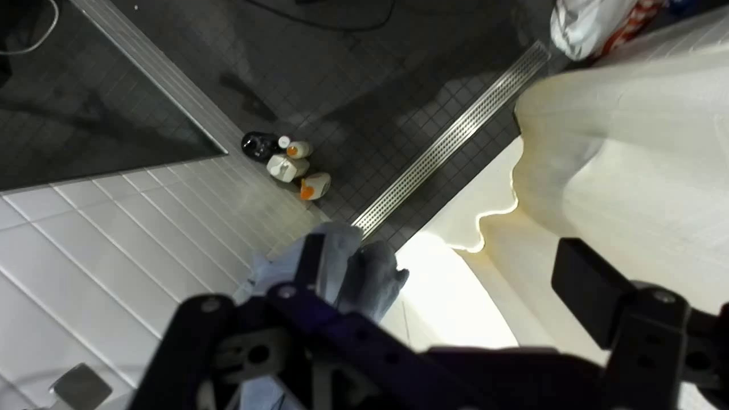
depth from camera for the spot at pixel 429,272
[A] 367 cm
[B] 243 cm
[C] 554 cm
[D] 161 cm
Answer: D
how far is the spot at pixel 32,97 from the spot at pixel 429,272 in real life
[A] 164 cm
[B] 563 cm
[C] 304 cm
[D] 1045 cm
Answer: A
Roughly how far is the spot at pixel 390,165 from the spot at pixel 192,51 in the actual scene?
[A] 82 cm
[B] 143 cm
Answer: A
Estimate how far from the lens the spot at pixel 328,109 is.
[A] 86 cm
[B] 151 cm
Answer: B
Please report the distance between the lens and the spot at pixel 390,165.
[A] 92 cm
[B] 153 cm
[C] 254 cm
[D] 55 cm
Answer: B
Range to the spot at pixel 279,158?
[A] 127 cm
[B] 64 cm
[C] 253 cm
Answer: A
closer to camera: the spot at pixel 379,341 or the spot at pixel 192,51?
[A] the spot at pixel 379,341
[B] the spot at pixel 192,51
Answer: A
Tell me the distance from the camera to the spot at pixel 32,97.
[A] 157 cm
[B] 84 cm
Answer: A
